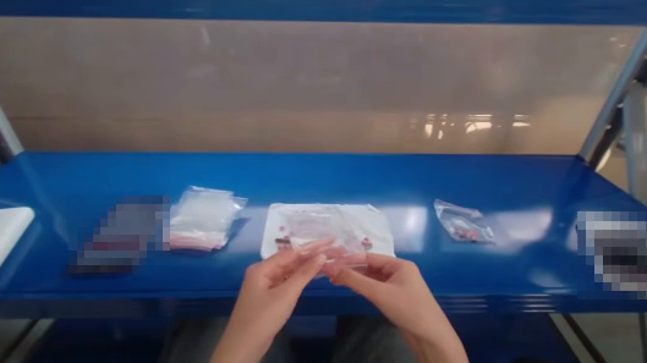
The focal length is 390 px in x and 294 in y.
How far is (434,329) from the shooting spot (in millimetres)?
337

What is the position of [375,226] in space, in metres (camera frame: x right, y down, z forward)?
(0.073, 0.081, 0.569)

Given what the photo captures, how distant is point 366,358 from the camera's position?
54.9 cm

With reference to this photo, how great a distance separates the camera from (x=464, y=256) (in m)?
1.046

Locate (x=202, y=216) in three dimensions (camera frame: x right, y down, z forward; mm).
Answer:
(-161, 59, 539)

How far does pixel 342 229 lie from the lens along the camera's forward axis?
56.0 cm

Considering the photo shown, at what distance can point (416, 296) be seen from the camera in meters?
0.356

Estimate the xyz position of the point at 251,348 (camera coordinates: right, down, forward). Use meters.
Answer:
(-0.056, 0.170, 0.336)

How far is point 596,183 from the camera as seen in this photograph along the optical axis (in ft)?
2.602

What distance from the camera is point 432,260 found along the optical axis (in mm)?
1056

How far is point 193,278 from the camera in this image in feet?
1.753

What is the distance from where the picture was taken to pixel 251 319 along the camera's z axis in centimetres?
34.4
